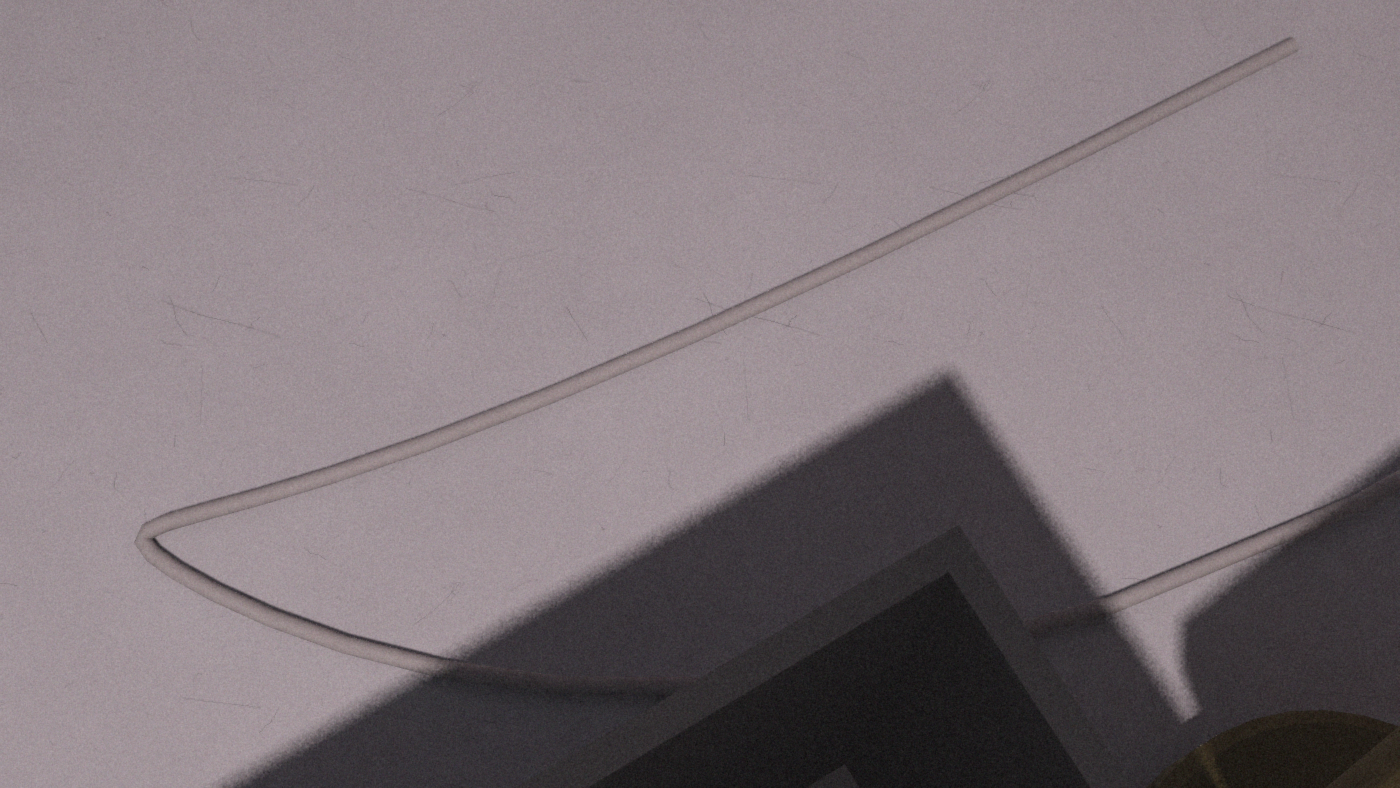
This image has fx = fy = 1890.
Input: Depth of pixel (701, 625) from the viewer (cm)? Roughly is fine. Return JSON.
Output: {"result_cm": 54}
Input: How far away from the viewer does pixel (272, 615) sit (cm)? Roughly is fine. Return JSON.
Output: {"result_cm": 53}
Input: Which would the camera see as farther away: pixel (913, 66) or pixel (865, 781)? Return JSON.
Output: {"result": "pixel (913, 66)"}
